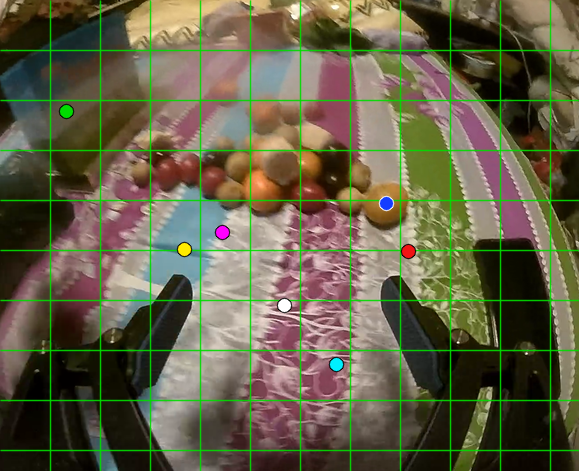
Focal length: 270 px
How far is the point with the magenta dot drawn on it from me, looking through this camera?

About 9.2 inches.

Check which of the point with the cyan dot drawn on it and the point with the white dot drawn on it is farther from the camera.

The point with the white dot drawn on it.

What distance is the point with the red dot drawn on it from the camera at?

About 8.2 inches.

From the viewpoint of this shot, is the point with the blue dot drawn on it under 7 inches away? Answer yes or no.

No.

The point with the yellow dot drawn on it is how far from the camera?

About 8.8 inches.

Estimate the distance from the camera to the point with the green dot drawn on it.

About 7.9 inches.

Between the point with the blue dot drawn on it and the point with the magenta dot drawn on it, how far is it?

About 5.6 inches.

